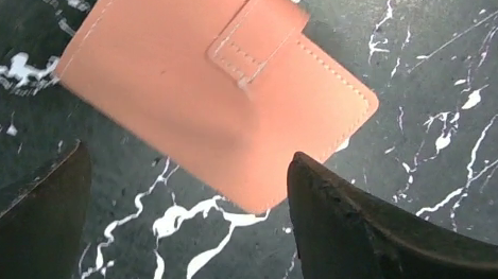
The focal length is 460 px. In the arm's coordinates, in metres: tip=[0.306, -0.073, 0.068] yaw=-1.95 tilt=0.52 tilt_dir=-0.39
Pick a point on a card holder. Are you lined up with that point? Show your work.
Card holder: pixel (208, 101)
Going straight down, the gripper lands at: (185, 124)
Offset right in the image ≈ 0.009 m
Offset up in the image ≈ 0.010 m
Image right, in the arm's axes = (cos(yaw), sin(yaw)) = (cos(-1.95), sin(-1.95)) = (-0.370, -0.929)
Image up, in the arm's axes = (-sin(yaw), cos(yaw)) = (0.929, -0.370)
Move = offset right × image right + offset up × image up = 0.009 × (-0.370, -0.929) + 0.010 × (0.929, -0.370) = (0.006, -0.012) m
Target = tip + move = (0.306, -0.073) + (0.006, -0.012) = (0.312, -0.085) m
Distance to move = √(0.006² + (-0.012)²) = 0.013 m
Lined up (within 0.02 m)? 0.013 < 0.02, so yes
